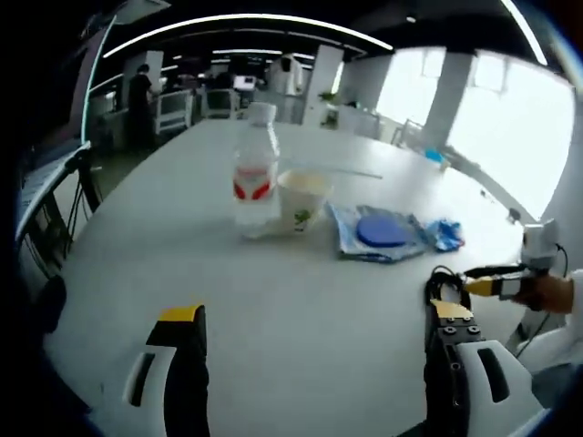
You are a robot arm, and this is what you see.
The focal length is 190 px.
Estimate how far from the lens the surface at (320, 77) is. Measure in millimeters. 4253 millimeters
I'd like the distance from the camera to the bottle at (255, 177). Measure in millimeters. 208 millimeters
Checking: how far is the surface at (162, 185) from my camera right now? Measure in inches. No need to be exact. 13 inches
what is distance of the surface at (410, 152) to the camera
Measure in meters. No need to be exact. 1.13 meters
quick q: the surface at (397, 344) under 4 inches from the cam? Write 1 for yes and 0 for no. 0
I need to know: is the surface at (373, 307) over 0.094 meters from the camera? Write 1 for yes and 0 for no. 1
